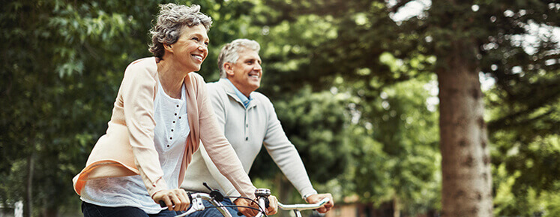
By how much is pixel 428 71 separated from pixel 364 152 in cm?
1041

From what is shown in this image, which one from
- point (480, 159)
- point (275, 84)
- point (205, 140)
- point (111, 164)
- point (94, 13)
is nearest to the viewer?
point (111, 164)

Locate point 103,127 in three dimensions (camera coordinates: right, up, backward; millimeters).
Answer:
(-3082, -327, -9547)

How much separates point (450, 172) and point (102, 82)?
18.5ft

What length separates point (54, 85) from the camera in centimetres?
783

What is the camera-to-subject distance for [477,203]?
8.54 meters

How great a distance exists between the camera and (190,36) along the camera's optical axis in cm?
246

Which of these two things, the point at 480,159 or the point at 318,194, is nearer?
the point at 318,194

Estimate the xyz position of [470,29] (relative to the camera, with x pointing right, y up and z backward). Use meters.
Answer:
(2.68, 1.11, -7.71)

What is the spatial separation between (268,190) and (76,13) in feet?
13.4

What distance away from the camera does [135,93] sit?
2.33 metres

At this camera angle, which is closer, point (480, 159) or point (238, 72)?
point (238, 72)

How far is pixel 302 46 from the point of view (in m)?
10.5

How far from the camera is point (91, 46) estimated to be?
7.71 m

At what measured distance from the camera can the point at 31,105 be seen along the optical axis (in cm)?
716

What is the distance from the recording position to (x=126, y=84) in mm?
2363

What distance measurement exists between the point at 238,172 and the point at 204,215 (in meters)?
0.33

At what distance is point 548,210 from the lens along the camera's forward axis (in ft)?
43.8

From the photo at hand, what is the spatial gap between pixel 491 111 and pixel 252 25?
5426mm

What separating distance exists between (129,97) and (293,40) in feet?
29.1

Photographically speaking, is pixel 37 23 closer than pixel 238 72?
No

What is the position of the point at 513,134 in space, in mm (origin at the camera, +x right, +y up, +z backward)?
(4275, -481, -10047)

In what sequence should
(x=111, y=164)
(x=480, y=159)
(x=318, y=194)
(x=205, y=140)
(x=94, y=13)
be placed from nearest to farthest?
(x=111, y=164) → (x=205, y=140) → (x=318, y=194) → (x=94, y=13) → (x=480, y=159)
